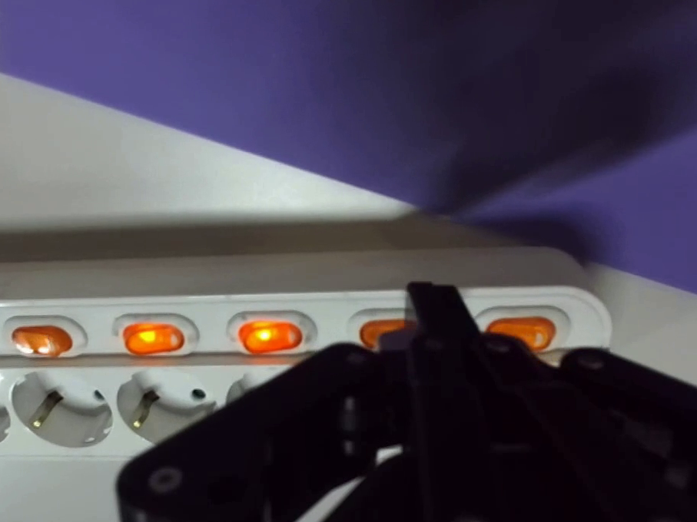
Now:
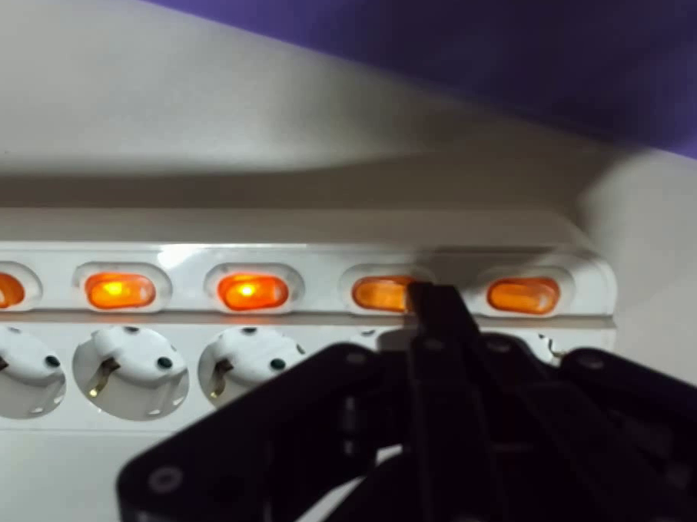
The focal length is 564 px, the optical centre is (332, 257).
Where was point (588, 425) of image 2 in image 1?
on the gripper
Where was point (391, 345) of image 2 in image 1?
moved
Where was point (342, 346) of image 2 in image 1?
on the gripper
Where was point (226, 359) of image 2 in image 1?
hidden
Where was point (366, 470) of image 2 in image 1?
on the gripper
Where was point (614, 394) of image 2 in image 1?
on the gripper
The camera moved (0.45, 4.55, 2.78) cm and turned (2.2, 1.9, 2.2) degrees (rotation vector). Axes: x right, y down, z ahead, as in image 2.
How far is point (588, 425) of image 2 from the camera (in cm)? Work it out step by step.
In image 1: it moves with the camera, so can't triangulate
Estimated depth ~ 9.3 cm
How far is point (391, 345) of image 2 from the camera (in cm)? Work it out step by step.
In image 1: it moved, so can't triangulate
Estimated depth ~ 17.0 cm
